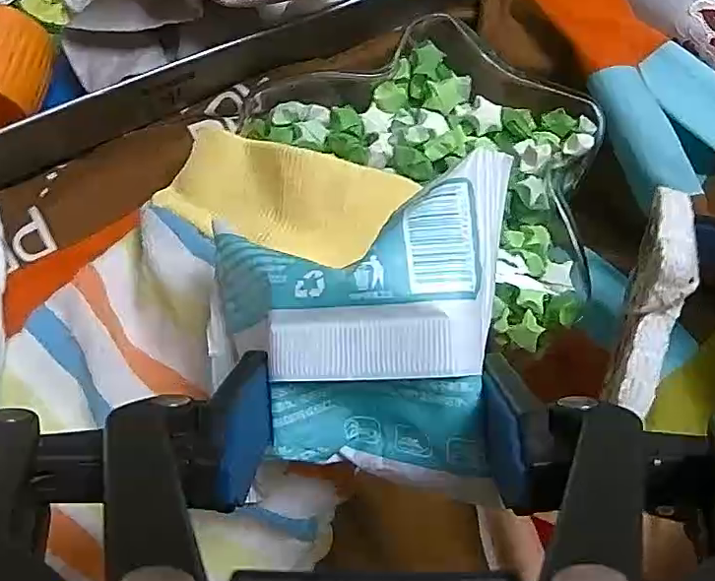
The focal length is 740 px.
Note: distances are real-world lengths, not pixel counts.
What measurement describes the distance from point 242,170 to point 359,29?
0.116 m

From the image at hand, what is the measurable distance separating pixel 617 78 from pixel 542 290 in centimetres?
10.4

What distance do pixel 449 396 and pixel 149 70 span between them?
202 mm

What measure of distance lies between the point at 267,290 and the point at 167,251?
9.6 cm

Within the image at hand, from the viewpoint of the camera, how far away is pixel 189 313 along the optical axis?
0.222 meters

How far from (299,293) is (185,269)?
0.093 m

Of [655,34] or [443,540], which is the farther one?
[655,34]

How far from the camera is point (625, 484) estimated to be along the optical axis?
0.264ft

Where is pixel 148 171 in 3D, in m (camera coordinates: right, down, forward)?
(-0.084, -0.046, 0.287)

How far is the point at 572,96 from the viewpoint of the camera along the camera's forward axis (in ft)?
0.885

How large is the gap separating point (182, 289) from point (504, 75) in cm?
14.4

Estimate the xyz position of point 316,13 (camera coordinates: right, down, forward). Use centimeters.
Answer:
(-1.8, -11.7, 29.7)

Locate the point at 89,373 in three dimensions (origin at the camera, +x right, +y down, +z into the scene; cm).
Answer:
(-8.4, 2.8, 22.1)

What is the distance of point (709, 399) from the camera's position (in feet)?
0.881

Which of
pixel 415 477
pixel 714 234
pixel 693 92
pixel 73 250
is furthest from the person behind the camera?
pixel 693 92

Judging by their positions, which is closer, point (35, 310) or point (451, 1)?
point (35, 310)

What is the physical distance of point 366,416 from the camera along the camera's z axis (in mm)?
143

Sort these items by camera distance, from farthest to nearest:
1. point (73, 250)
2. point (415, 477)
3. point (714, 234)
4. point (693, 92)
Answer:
point (693, 92) > point (73, 250) > point (714, 234) > point (415, 477)

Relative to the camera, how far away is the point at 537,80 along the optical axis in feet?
0.881

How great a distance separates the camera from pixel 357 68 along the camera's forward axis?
0.292 m

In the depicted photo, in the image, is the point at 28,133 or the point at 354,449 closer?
the point at 354,449

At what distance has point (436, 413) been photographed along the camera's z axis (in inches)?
5.47

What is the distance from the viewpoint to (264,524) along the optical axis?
0.642 ft
